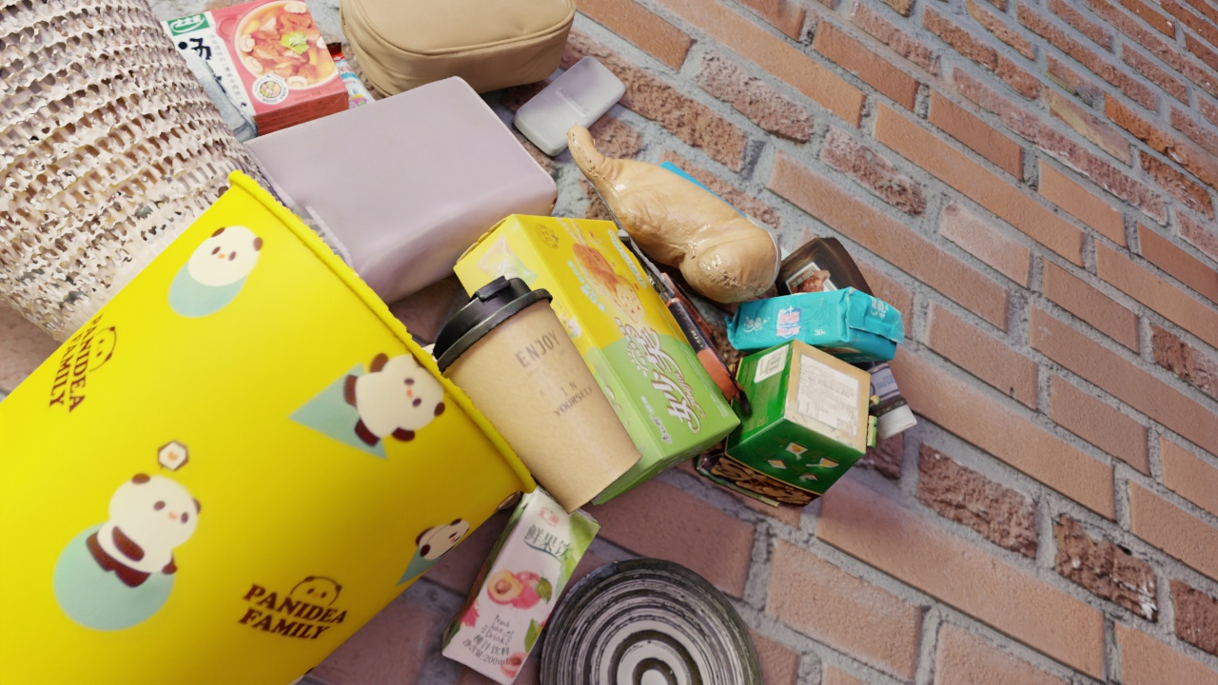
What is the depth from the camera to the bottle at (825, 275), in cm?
82.4
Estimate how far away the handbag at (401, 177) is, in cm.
67.0
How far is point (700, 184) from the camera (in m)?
0.863
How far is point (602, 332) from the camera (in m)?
0.638
